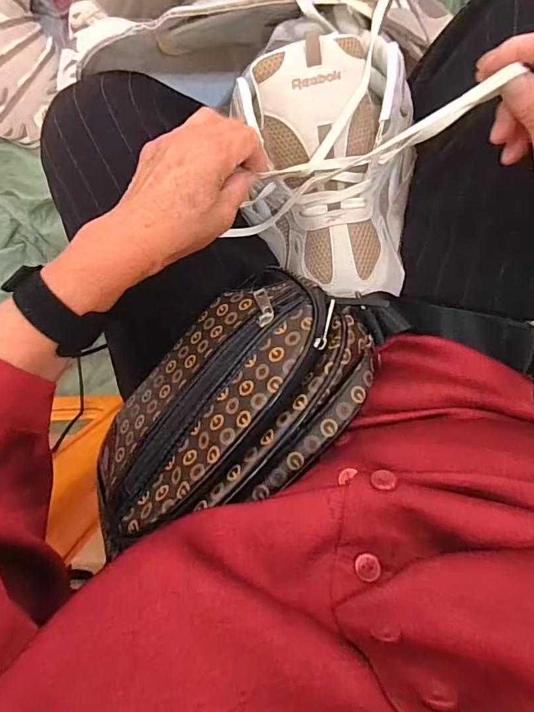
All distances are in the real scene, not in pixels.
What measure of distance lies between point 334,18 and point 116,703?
46.8 cm

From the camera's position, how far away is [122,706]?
0.20 meters

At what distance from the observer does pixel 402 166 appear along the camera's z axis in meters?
0.40

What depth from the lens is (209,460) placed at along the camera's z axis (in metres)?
0.28

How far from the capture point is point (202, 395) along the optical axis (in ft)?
1.02

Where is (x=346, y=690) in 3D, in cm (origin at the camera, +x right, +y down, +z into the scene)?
(2.7, 11.3, 17.7)

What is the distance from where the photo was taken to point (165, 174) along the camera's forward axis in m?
0.28

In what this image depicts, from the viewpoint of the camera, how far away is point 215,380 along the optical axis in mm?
310

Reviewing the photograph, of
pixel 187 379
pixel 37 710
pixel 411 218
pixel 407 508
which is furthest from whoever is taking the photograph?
pixel 411 218

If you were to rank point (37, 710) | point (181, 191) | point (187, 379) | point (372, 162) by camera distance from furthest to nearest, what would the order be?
point (372, 162)
point (187, 379)
point (181, 191)
point (37, 710)

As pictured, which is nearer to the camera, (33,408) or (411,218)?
(33,408)

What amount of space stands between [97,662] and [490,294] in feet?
1.11

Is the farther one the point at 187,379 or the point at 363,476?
the point at 187,379

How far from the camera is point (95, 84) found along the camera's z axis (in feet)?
1.09

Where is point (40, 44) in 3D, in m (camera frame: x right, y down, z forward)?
(-0.366, -0.503, 0.672)

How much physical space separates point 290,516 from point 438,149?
31.6 centimetres

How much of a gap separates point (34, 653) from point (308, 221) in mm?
328

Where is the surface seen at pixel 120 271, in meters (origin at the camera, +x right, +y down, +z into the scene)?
(-0.090, -0.053, 0.275)

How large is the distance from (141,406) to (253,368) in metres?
0.10

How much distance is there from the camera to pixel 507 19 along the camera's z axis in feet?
1.02

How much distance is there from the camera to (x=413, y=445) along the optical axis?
285 mm

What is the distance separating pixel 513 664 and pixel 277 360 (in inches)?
6.64

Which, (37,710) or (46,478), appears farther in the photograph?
(46,478)
